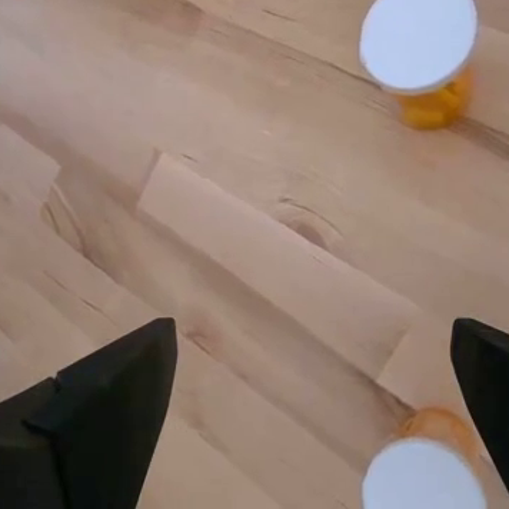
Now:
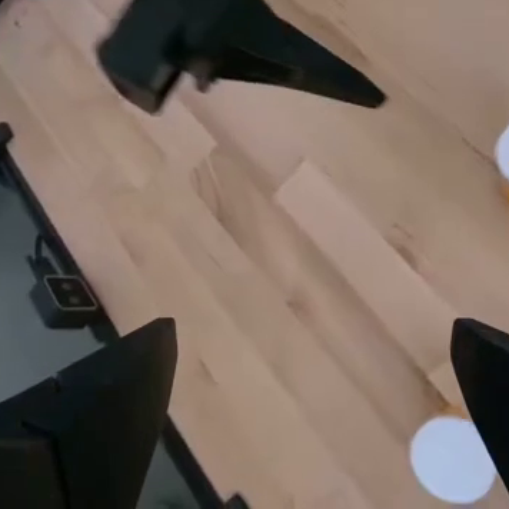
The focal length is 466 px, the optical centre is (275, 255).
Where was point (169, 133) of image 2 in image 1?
[7, 169]
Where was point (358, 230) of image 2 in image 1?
[243, 219]
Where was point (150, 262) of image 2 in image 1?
[23, 329]
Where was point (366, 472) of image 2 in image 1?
out of view
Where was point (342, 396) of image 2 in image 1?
[280, 435]
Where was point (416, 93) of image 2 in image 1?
[267, 30]
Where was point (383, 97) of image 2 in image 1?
moved
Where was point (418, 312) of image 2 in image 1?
[341, 300]
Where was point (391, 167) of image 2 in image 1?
[261, 129]
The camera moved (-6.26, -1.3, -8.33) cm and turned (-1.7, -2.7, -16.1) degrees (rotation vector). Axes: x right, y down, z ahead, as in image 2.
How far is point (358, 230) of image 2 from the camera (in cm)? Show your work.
Match in image 1: (243, 219)
Lens distortion: small
With the camera's turn undone = (243, 219) rotated by (1.7, 2.7, 16.1) degrees = (278, 201)
Shift in x = 278 - 358 = -80 px
Pixels from centre = 278 - 275 = 3 px
Depth = (focal length * move right - pixels from centre * move ahead) / shift = (466 * (-6.26) - 3 * (-8.33)) / (-80) = (-2917.16 - (-24.99)) / (-80) = -2892.17 / (-80) = 36.2 cm
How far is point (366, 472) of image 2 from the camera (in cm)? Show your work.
Match in image 1: out of view, so can't triangulate
Depth: about 33.5 cm
